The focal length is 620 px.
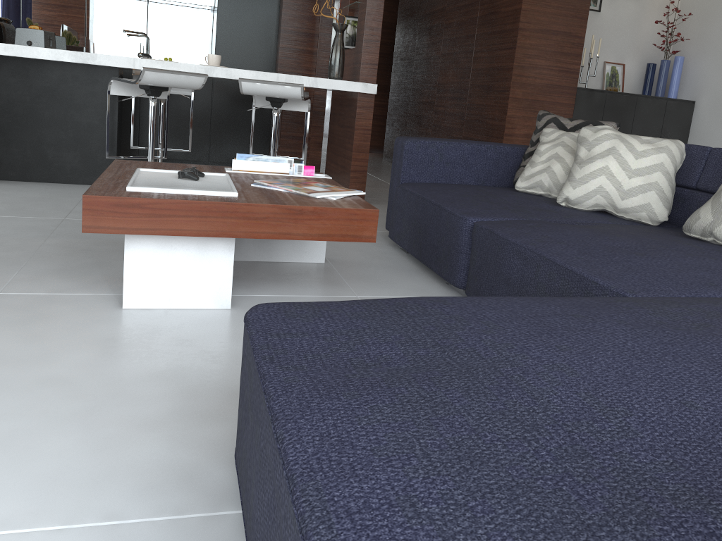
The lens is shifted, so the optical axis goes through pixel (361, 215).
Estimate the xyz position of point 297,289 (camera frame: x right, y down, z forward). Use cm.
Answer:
(-22, 25, 211)

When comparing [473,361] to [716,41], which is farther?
[716,41]

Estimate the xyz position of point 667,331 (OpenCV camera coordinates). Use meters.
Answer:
(0.49, 0.19, 1.00)

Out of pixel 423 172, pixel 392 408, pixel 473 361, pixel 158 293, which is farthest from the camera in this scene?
pixel 423 172

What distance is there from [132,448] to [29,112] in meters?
3.01

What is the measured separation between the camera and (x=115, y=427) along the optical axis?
46.1 inches

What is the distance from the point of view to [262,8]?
504 cm

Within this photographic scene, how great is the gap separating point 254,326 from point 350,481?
1.38 feet

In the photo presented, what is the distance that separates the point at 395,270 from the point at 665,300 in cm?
131

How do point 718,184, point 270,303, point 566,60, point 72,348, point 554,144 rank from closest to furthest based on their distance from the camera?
1. point 270,303
2. point 72,348
3. point 718,184
4. point 554,144
5. point 566,60

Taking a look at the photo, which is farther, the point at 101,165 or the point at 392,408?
the point at 101,165

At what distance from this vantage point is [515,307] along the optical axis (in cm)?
111

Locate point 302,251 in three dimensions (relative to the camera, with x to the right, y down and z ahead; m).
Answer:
(-0.23, 0.14, 2.45)

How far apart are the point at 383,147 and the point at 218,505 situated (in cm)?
734

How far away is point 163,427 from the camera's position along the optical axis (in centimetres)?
119

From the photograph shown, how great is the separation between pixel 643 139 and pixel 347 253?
127 cm

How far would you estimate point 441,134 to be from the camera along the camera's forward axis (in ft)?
18.7

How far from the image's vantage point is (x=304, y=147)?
14.0 ft

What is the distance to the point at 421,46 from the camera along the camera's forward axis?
629 centimetres

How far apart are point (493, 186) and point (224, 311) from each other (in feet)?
5.47

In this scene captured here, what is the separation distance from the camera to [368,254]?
2691 mm

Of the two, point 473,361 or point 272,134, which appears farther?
point 272,134

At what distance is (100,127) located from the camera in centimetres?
365
